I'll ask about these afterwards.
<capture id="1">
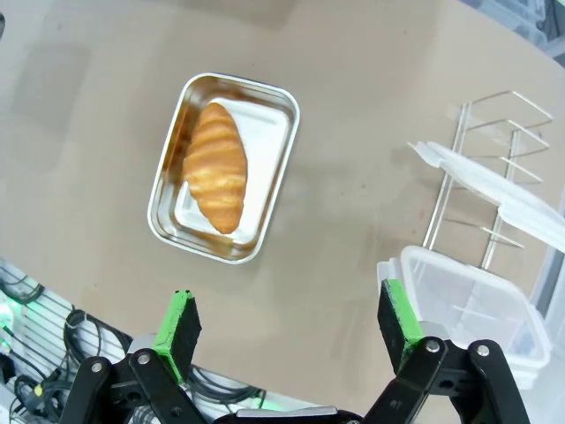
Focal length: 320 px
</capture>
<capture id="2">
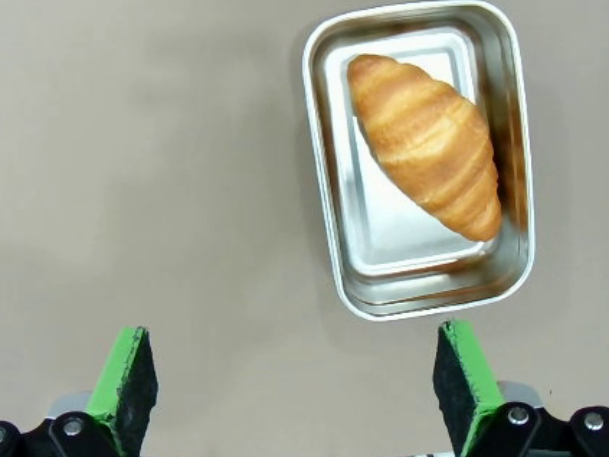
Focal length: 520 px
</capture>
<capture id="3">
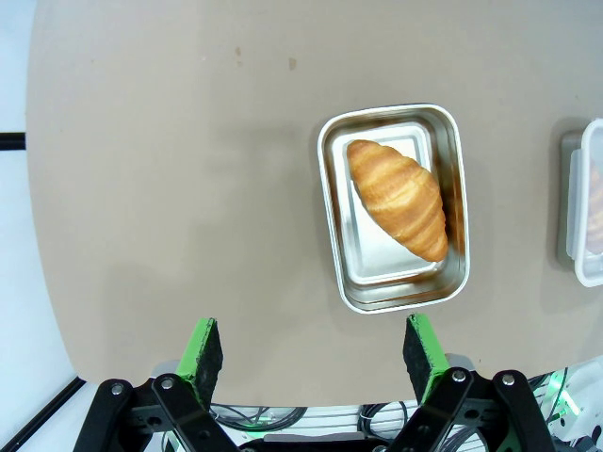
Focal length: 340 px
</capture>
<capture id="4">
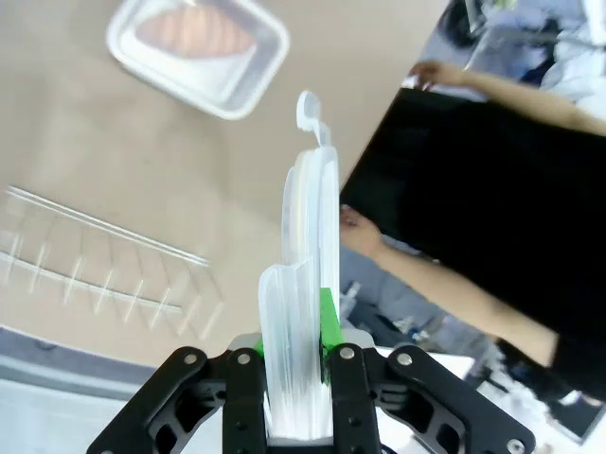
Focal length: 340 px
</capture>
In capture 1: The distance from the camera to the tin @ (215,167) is 0.324 m.
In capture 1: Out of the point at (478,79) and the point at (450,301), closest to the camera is the point at (450,301).
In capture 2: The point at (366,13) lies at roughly 0.276 m from the camera.
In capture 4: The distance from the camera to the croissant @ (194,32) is 0.323 m.
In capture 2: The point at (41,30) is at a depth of 0.322 m.
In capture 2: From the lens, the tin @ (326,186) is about 0.315 m away.
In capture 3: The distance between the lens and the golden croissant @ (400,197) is 0.293 m.
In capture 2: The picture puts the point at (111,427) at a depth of 0.096 m.
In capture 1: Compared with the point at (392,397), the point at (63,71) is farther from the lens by 0.296 m.
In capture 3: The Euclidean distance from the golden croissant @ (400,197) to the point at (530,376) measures 0.355 m.
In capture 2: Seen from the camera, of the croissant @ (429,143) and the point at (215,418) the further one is the point at (215,418).
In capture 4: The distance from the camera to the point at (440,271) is 0.580 m.
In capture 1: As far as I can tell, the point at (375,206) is 0.364 m from the camera.
